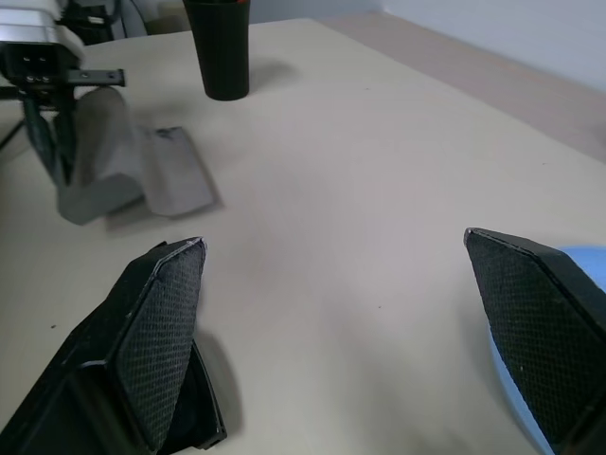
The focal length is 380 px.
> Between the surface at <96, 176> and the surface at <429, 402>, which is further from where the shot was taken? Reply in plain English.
The surface at <96, 176> is further away.
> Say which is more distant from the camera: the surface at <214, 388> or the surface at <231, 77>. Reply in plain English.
That's the surface at <231, 77>.
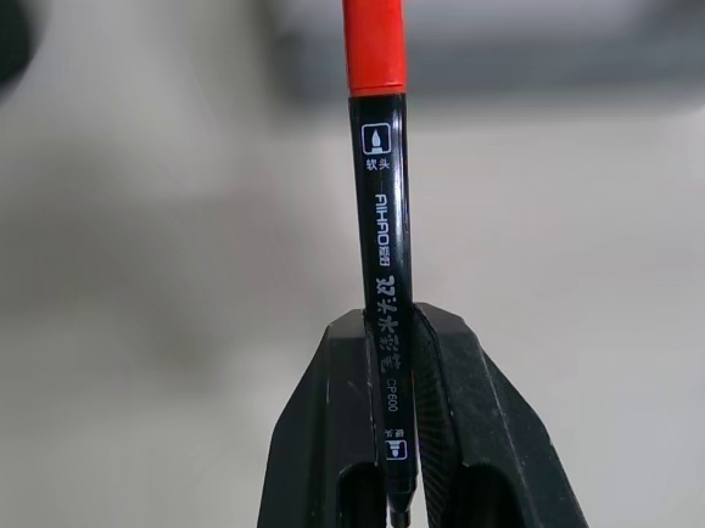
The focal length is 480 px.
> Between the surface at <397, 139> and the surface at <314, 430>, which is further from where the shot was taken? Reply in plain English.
The surface at <397, 139> is further away.
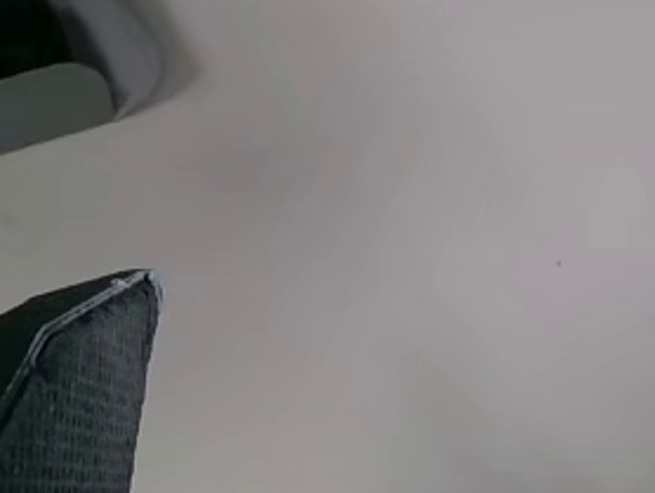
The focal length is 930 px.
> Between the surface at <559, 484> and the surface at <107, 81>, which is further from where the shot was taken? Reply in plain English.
The surface at <107, 81> is further away.
